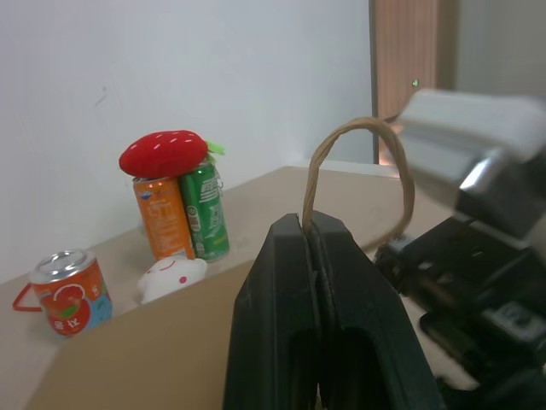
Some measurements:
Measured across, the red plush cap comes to 6.0 centimeters.
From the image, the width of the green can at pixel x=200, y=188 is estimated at 5.0 centimeters.
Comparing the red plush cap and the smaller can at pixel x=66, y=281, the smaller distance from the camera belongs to the smaller can.
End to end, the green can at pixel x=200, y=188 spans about 13.5 centimeters.
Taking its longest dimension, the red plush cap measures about 11.1 centimeters.
